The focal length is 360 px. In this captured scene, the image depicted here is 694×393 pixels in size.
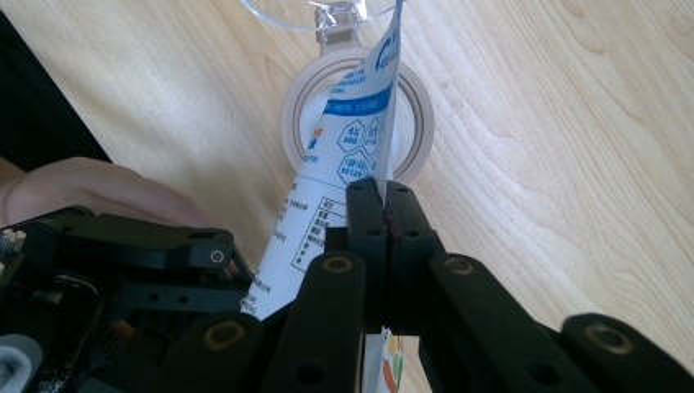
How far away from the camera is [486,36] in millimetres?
271

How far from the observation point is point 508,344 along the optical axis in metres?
0.053

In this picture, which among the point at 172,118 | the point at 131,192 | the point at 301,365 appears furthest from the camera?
the point at 172,118

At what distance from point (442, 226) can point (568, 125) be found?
0.421 feet

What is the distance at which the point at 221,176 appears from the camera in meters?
0.270

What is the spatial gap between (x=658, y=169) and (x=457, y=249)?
17.8cm

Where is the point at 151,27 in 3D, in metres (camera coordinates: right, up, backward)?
(-0.143, 0.124, -0.258)

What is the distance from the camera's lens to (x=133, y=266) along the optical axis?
5.25 inches

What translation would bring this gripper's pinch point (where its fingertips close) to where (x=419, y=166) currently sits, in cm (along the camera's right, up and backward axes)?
(2.9, 2.2, -7.1)

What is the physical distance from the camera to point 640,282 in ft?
0.965

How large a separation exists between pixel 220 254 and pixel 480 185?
21.1 centimetres

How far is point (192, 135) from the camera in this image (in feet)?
0.873

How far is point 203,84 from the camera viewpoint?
0.263 m

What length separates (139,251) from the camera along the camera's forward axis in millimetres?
130

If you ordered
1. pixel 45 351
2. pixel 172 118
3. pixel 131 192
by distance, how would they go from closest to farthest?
pixel 45 351 → pixel 131 192 → pixel 172 118

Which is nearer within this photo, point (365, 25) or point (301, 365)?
point (301, 365)

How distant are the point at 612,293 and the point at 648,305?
0.034 meters

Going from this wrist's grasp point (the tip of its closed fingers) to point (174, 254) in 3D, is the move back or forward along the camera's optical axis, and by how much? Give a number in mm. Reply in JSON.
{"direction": "forward", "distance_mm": 21}

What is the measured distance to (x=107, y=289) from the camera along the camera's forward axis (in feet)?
0.422

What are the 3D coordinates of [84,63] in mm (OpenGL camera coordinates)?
(-192, 98, -259)

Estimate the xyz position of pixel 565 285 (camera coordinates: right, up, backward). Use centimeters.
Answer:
(18.0, -7.4, -29.1)

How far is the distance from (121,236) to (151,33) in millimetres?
194

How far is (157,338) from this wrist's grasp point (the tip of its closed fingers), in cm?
9.4

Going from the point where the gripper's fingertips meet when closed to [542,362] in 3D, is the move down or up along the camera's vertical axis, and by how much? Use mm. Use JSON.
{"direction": "down", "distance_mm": 17}

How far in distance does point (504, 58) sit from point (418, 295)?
0.831 feet

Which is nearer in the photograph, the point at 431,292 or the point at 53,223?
the point at 431,292

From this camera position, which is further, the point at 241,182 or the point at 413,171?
the point at 241,182
